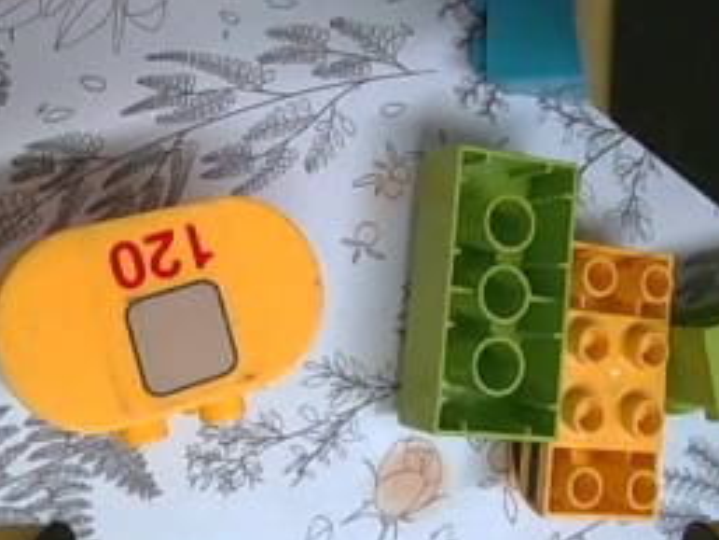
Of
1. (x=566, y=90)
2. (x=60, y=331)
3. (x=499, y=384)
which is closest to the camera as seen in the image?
(x=60, y=331)

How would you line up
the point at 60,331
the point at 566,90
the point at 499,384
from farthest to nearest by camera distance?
the point at 566,90 > the point at 499,384 > the point at 60,331

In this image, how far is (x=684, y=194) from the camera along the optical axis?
291 mm

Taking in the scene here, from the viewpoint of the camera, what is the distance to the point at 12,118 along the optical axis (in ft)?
0.745

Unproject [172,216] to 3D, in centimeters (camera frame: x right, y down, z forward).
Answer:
(-3.6, -1.0, 20.8)

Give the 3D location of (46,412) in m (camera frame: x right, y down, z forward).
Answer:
(-0.056, 0.025, 0.199)

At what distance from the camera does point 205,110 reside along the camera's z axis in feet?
0.796

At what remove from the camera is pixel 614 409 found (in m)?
0.258

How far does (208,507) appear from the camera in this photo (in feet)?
0.793

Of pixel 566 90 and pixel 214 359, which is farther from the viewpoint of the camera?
pixel 566 90

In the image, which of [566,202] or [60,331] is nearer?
[60,331]

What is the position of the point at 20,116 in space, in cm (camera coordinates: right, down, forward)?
(-7.1, -3.3, 22.8)

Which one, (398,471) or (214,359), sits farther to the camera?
(398,471)

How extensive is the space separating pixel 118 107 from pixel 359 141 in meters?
0.057

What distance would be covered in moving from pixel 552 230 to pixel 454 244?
0.075 feet

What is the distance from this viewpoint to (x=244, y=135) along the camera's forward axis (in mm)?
246

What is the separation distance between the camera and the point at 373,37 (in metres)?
0.258

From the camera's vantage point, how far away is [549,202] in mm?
252

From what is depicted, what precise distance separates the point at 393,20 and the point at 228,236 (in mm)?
79

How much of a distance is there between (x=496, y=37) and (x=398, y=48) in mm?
24

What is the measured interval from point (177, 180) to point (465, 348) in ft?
0.243

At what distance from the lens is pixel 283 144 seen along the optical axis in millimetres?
249
